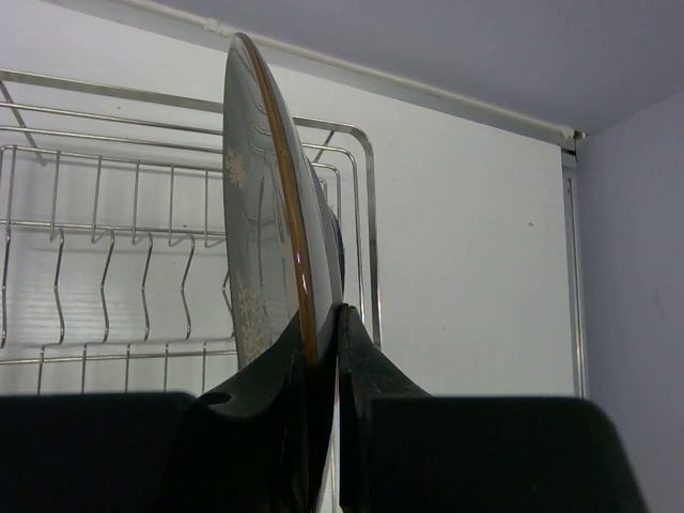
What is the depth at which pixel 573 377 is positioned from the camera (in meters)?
0.563

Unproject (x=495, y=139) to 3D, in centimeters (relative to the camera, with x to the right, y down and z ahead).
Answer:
(20.8, -16.5, 57.9)

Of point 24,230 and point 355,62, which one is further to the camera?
point 355,62

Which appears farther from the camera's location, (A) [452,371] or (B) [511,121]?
(B) [511,121]

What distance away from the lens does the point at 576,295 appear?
0.604 meters

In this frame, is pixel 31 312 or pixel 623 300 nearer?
pixel 31 312

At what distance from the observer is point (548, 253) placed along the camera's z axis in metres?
0.580

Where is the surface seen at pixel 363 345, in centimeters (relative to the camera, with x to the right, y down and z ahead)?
(0.5, 2.1, 10.2)

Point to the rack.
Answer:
(369, 214)

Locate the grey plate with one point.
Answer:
(262, 214)

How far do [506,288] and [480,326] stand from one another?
0.219 feet

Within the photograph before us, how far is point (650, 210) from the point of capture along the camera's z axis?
56.6cm

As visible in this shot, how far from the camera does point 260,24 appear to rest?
46.5cm

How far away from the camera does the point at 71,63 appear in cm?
38.9

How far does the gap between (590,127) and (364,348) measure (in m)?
0.696

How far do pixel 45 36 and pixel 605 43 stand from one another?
584 mm

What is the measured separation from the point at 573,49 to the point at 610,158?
0.212 meters

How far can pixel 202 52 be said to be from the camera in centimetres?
44.1

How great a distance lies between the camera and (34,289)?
0.347m
